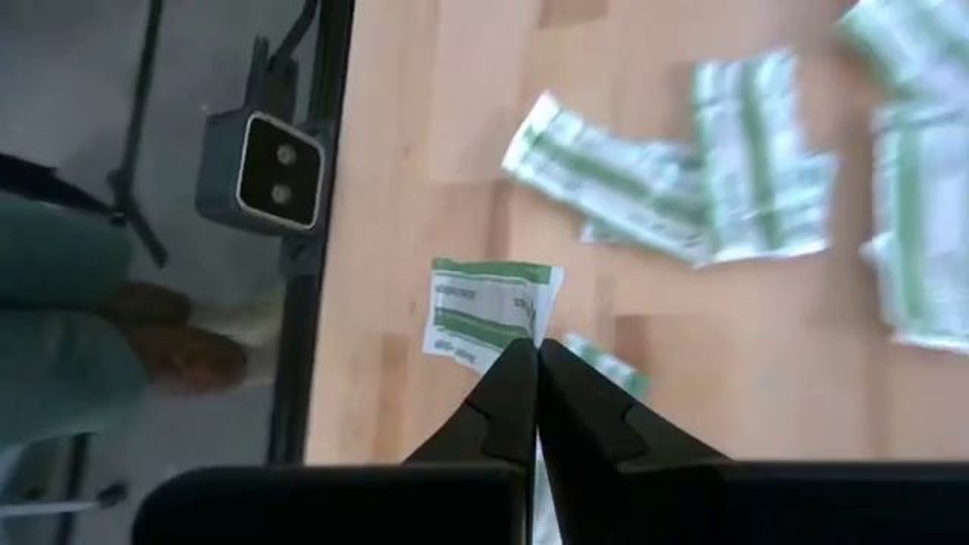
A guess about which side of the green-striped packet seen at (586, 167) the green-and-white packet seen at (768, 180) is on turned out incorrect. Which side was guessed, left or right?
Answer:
Left.
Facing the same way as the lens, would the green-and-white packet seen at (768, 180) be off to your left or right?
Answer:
Right.
